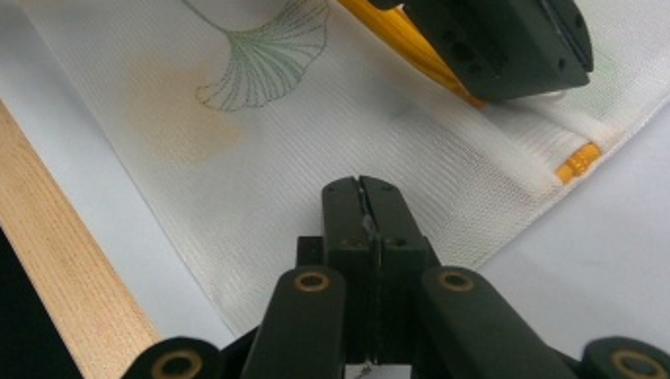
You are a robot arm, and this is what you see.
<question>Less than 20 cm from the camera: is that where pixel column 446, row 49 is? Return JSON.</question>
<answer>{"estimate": true}</answer>
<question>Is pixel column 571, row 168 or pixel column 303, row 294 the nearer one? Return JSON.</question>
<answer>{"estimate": "pixel column 303, row 294"}</answer>
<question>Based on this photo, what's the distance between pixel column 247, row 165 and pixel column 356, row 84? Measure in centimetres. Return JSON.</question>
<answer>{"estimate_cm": 4.2}</answer>
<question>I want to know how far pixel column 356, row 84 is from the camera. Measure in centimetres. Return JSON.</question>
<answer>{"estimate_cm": 13.1}</answer>
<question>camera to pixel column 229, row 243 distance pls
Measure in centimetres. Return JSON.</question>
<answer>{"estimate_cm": 12.3}</answer>
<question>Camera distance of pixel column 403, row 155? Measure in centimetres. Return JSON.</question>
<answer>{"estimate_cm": 12.1}</answer>
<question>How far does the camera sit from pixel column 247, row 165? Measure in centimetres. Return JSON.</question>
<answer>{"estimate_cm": 13.0}</answer>
